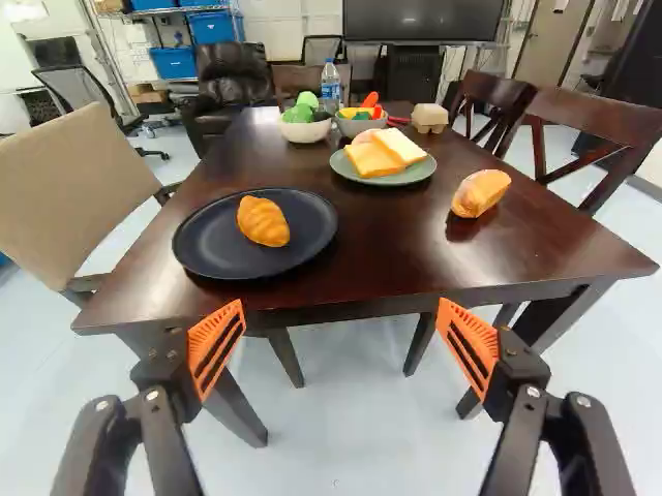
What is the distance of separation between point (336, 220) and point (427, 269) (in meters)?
0.160

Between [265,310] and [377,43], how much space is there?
11.952 ft

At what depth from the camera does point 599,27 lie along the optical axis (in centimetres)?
303.3

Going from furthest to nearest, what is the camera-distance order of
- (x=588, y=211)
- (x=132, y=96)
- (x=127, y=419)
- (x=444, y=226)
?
(x=132, y=96)
(x=588, y=211)
(x=444, y=226)
(x=127, y=419)

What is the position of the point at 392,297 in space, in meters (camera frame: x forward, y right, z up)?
(0.306, 0.064, -0.049)

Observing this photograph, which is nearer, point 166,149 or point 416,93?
point 166,149

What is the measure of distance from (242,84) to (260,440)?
305.7 cm

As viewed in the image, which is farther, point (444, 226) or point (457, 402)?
point (457, 402)

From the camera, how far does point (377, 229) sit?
41.2 centimetres

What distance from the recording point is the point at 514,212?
45.0cm

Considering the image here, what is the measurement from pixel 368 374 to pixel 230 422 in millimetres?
484

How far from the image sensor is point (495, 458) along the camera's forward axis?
3.28 inches

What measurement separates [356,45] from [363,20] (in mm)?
241

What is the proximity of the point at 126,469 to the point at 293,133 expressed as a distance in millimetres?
738

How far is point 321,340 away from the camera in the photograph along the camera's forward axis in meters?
0.992

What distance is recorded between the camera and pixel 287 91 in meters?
1.104

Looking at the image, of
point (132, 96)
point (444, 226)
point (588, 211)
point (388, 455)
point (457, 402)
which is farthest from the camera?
point (132, 96)

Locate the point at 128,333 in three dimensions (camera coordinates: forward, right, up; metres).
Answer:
(0.289, -0.253, -0.091)

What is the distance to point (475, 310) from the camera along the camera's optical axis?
108.4 cm

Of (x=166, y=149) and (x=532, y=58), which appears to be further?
(x=532, y=58)

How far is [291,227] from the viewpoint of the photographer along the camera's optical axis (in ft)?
1.344

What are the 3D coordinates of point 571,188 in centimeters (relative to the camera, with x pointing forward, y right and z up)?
(208.4, 197.7, 59.1)

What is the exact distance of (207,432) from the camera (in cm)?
75.6
